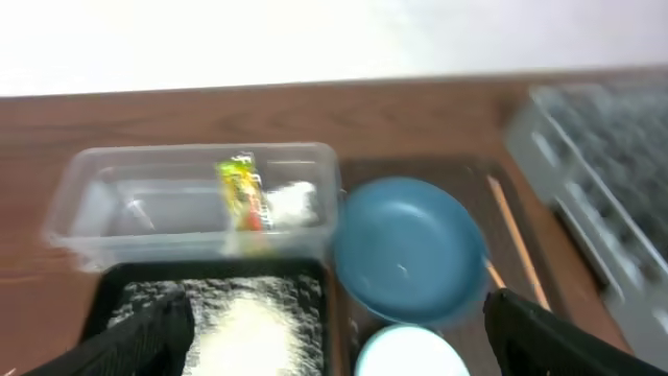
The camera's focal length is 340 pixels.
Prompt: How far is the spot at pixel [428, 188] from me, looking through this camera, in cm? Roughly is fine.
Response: 49cm.

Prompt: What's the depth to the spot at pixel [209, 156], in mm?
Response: 446mm.

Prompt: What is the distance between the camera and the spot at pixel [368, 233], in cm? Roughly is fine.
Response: 48cm.

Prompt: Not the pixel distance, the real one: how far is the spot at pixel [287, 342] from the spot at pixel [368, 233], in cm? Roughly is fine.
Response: 18cm.

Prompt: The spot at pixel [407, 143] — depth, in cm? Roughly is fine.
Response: 59cm.

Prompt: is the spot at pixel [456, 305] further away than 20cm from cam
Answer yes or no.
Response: Yes.

